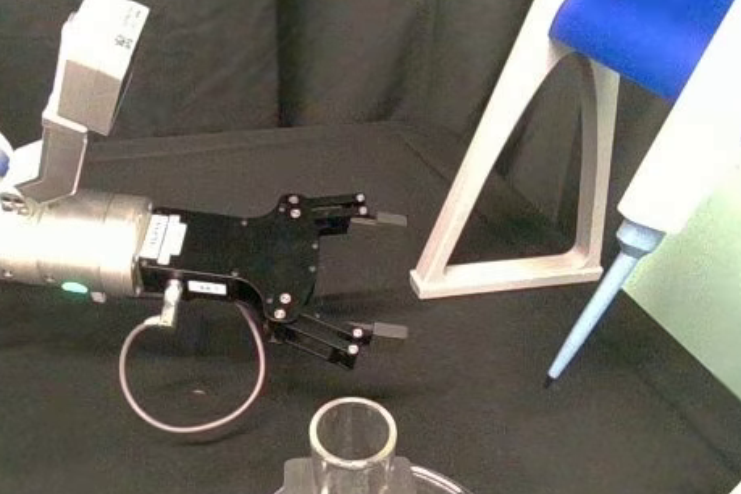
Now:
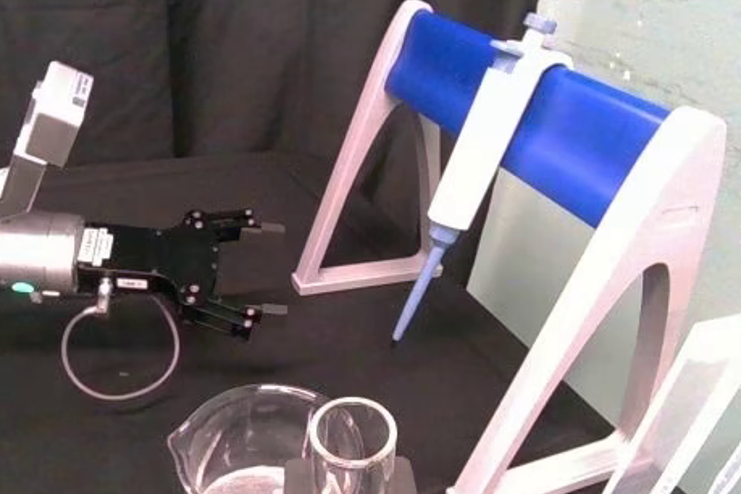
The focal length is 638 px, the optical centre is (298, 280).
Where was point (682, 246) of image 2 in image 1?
out of view
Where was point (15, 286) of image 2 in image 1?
[65, 285]
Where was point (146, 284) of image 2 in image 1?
[224, 290]
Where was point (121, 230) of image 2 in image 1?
[198, 218]
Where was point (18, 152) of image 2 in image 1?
[49, 115]
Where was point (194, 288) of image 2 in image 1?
[285, 297]
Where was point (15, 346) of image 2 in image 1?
[79, 347]
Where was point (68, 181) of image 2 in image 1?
[161, 153]
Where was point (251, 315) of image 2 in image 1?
[357, 337]
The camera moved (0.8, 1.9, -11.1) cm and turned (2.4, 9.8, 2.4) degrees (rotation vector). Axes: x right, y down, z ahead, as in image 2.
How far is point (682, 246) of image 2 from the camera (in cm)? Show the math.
Same point in image 1: out of view, so can't triangulate
Depth by eye ≈ 34.1 cm
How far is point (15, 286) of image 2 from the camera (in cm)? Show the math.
Same point in image 1: (65, 285)
Lens distortion: small
Without the rotation = (65, 285) rotated by (-2.4, -9.8, -2.4) degrees = (-68, 326)
Disparity in x = -68 − 15 = -83 px
Pixels from centre = -68 − 298 = -366 px
Depth = (focal length × move right − pixels from centre × move ahead) ÷ disparity = (638 × 0.8 − (-366) × (-11.1)) ÷ (-83) = (510.4 − 4062.6) ÷ (-83) = -3552.2 ÷ (-83) = 42.8 cm
